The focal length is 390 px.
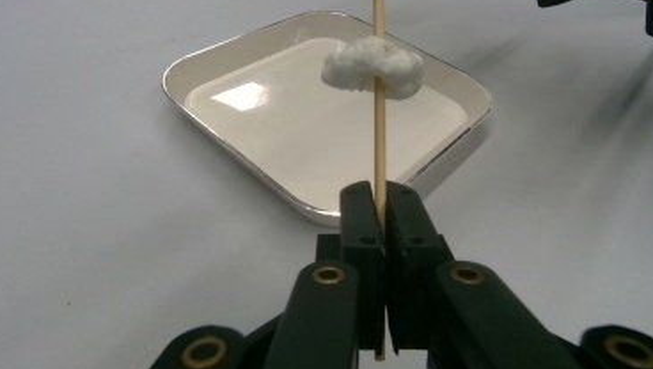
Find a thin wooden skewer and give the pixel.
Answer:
(378, 157)

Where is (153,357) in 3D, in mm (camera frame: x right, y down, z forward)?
(-60, 60, 134)

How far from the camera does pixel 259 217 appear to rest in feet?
0.584

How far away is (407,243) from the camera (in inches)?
2.88

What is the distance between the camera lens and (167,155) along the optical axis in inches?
7.87

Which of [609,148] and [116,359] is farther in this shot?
[609,148]

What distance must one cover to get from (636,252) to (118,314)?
231 mm

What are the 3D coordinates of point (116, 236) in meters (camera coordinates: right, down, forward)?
(-0.090, 0.022, 0.165)

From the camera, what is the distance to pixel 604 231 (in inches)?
7.41

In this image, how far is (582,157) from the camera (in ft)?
0.742

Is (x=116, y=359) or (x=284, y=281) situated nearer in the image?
(x=116, y=359)

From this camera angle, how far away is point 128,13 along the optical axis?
0.969 feet

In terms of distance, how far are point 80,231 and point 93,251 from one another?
0.013 m

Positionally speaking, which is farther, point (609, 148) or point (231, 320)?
point (609, 148)

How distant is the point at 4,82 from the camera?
0.228 m

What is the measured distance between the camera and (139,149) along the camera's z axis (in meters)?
0.201

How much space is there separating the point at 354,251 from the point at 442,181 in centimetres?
14.0

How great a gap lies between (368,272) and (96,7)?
324 millimetres
